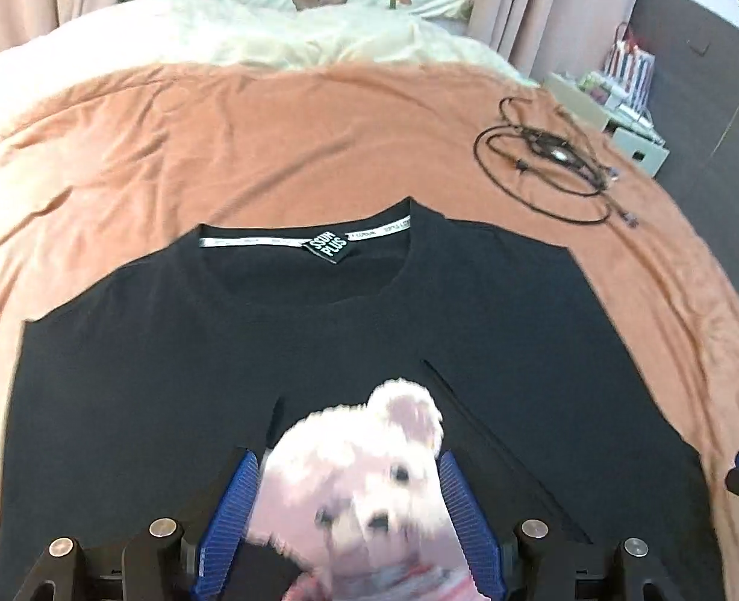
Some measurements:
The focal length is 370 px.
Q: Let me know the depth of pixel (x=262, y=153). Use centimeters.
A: ~35.5 centimeters
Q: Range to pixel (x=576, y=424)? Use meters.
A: ~0.218 meters
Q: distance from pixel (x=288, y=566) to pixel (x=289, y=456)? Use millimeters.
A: ~61 millimeters
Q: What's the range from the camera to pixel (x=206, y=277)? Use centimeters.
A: ~25.1 centimeters
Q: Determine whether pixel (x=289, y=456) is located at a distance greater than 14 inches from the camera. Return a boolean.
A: false
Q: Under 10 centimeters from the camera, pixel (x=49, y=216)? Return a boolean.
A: false
